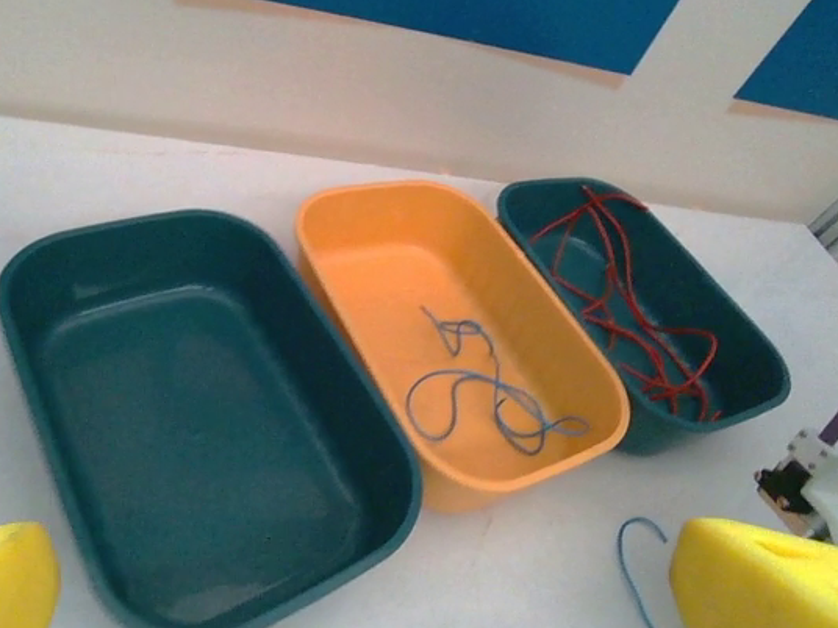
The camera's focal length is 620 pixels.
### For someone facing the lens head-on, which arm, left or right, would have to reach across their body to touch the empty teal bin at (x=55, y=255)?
left

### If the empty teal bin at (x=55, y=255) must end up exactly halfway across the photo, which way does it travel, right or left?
right

